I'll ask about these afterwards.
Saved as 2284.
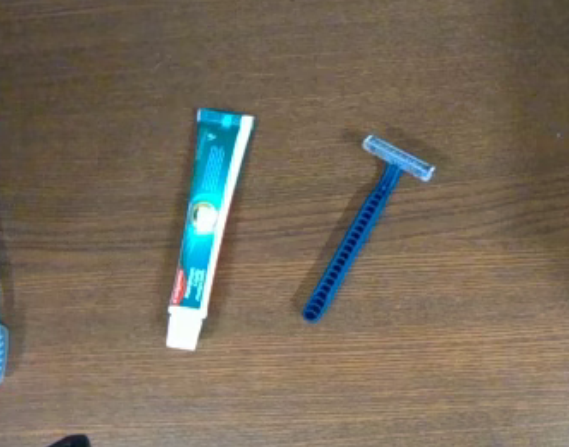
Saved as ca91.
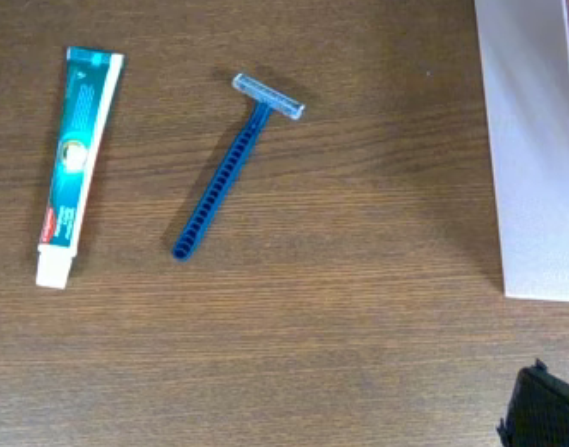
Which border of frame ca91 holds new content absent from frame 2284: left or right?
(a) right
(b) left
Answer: a
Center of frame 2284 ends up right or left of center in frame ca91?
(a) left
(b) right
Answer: a
